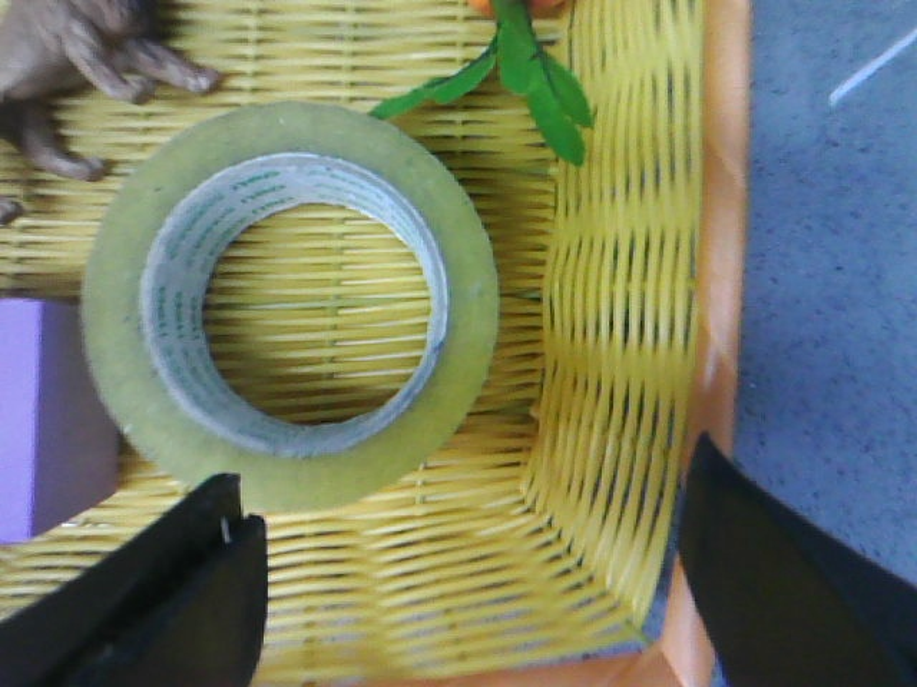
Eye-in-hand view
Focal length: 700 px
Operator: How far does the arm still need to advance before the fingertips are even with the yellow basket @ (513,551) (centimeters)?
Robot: 8.8 cm
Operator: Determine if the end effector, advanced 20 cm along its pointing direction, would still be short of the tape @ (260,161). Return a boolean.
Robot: False
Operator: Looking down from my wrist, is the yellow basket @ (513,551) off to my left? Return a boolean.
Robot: False
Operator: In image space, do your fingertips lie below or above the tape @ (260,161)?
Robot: Below
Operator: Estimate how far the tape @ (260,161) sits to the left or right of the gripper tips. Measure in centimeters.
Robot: Left: 5.7 cm
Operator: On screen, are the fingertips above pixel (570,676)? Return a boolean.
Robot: True
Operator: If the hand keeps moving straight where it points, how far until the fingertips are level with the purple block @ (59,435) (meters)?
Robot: 0.071 m
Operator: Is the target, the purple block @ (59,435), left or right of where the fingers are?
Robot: Left
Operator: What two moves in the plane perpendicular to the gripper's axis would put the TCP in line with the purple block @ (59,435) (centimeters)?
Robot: Left: 11.0 cm; down: 2.4 cm
